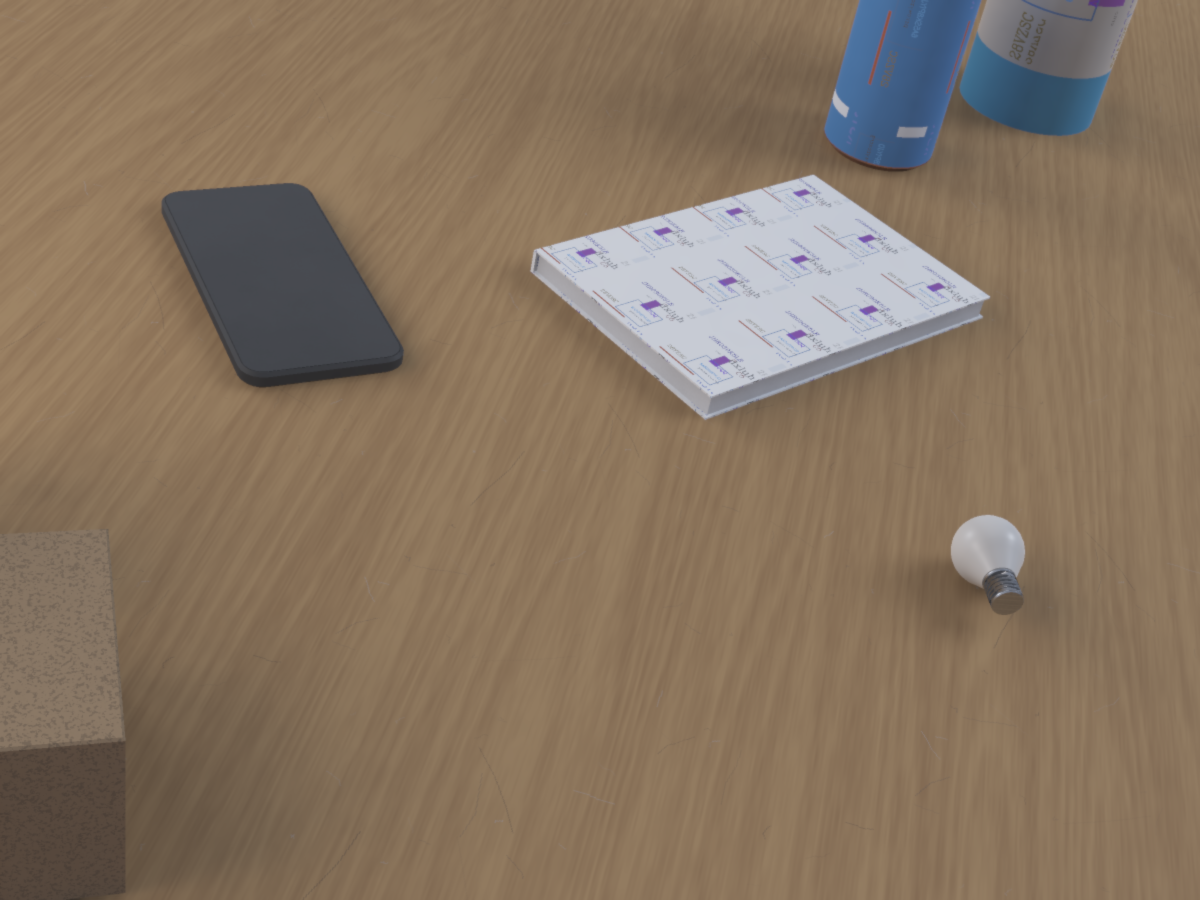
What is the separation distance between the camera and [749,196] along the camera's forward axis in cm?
93.4

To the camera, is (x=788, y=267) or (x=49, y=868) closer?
(x=49, y=868)

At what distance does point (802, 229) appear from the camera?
91.5cm

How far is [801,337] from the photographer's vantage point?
0.83 m

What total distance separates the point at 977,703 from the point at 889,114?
432 millimetres

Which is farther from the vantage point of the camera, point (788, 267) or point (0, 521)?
point (788, 267)

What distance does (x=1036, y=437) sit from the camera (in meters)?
0.82

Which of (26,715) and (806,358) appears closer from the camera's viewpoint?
(26,715)

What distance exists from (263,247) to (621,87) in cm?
30.6

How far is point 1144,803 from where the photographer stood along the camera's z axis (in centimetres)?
64.2

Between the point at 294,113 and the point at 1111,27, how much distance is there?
498 millimetres

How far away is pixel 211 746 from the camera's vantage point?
0.59 metres

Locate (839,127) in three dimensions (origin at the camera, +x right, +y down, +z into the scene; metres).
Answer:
(0.141, -0.189, 1.011)

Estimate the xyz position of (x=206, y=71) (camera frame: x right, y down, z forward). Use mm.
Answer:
(-222, -213, 971)

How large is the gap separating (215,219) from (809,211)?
1.035ft

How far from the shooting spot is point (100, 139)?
2.930 ft

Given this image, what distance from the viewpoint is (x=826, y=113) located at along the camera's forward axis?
106.3 cm
